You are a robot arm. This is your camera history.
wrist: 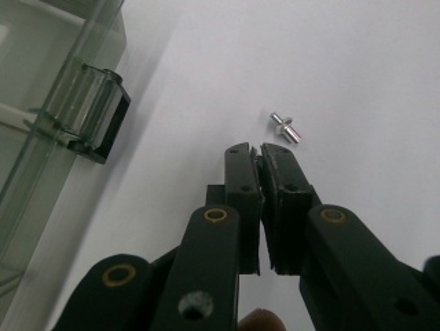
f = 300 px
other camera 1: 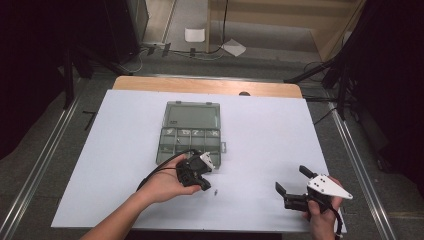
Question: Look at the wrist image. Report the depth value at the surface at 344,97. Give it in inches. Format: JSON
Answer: {"estimate_in": 5.6}

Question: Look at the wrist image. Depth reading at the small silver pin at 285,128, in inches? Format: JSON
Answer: {"estimate_in": 5.1}

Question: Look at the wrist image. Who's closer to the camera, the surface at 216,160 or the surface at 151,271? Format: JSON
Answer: {"estimate": "surface at 151,271"}

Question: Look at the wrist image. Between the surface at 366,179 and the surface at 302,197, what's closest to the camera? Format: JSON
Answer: {"estimate": "surface at 302,197"}

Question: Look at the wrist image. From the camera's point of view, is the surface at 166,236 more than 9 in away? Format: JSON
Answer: {"estimate": false}

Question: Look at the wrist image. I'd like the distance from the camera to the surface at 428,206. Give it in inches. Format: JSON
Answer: {"estimate_in": 5.7}

